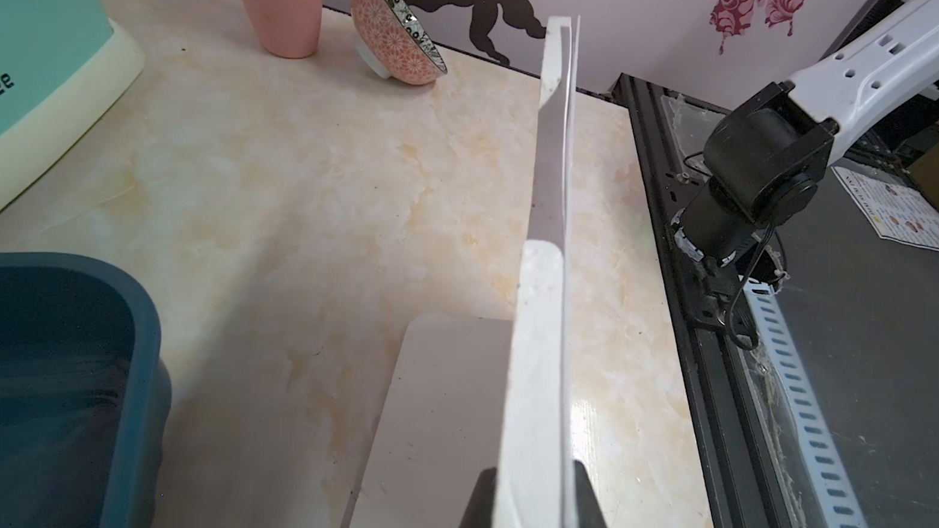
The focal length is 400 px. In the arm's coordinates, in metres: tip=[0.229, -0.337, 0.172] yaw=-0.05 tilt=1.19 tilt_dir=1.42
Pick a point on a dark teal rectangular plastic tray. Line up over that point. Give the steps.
Dark teal rectangular plastic tray: pixel (56, 381)
Spot straight below the gripper: (523, 492)
Gap right in the image ≈ -0.213 m
Gap up in the image ≈ 0.069 m
Image right, in the arm's axes = (cos(yaw), sin(yaw)) = (cos(-0.05), sin(-0.05)) = (0.999, -0.050)
Image up, in the arm's axes = (-sin(yaw), cos(yaw)) = (0.050, 0.999)
Move = gap right × image right + gap up × image up = -0.213 × (0.999, -0.050) + 0.069 × (0.050, 0.999) = (-0.209, 0.080) m
Goal = tip + move = (0.229, -0.337) + (-0.209, 0.080) = (0.020, -0.257) m
Length of the move = √((-0.209)² + 0.080²) = 0.224 m
Lined up already (within 0.02 m)? 0.224 ≥ 0.02, so no
